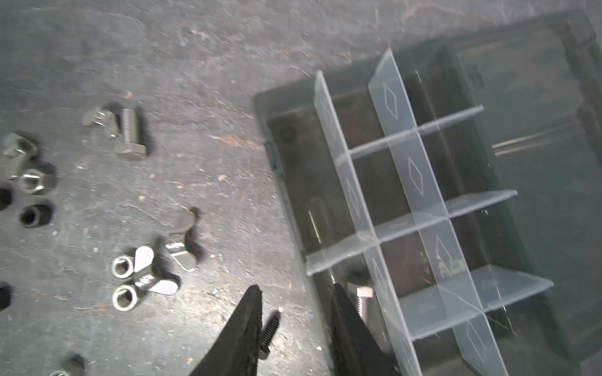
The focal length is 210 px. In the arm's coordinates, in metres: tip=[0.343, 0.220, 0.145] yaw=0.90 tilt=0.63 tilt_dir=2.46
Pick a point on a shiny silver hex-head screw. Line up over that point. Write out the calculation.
Shiny silver hex-head screw: pixel (363, 300)
Going straight down, the gripper lands at: (292, 252)
Gap right in the picture ≈ 0.067 m
Gap up in the picture ≈ -0.040 m
Picture right, in the arm's axes = (cos(yaw), sin(yaw)) = (cos(0.90), sin(0.90)) = (0.622, 0.783)
Picture up, in the arm's axes = (-sin(yaw), cos(yaw)) = (-0.783, 0.622)
Move = gap right × picture right + gap up × picture up = 0.067 × (0.622, 0.783) + (-0.040) × (-0.783, 0.622) = (0.073, 0.028) m
New position = tip + move = (0.343, 0.220) + (0.073, 0.028) = (0.416, 0.248) m
Distance to move = √(0.073² + 0.028²) = 0.078 m
Lined up before moving (within 0.02 m)? 0.078 ≥ 0.02, so no
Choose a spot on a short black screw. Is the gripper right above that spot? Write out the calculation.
Short black screw: pixel (269, 330)
Going straight down, the gripper lands at: (292, 252)
Gap right in the picture ≈ -0.022 m
Gap up in the picture ≈ -0.069 m
Picture right, in the arm's axes = (cos(yaw), sin(yaw)) = (cos(0.90), sin(0.90)) = (0.622, 0.783)
Picture up, in the arm's axes = (-sin(yaw), cos(yaw)) = (-0.783, 0.622)
Move = gap right × picture right + gap up × picture up = -0.022 × (0.622, 0.783) + (-0.069) × (-0.783, 0.622) = (0.040, -0.060) m
New position = tip + move = (0.343, 0.220) + (0.040, -0.060) = (0.383, 0.160) m
Distance to move = √(0.040² + (-0.060)²) = 0.072 m
Lined up (within 0.02 m)? 0.072 ≥ 0.02, so no
